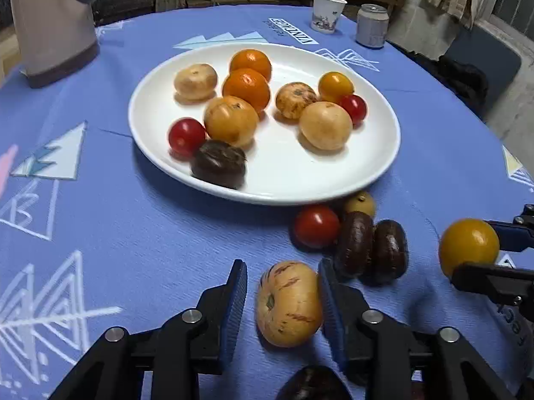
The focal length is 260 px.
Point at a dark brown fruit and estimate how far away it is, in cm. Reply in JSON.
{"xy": [355, 237], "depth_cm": 14.6}
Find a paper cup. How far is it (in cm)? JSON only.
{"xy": [327, 10], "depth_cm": 43.0}
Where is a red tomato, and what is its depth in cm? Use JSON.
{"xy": [187, 133], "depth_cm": 18.1}
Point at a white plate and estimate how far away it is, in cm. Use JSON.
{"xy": [284, 173], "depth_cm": 20.7}
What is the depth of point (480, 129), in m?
0.343
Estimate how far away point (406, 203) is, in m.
0.217
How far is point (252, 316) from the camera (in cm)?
14.6
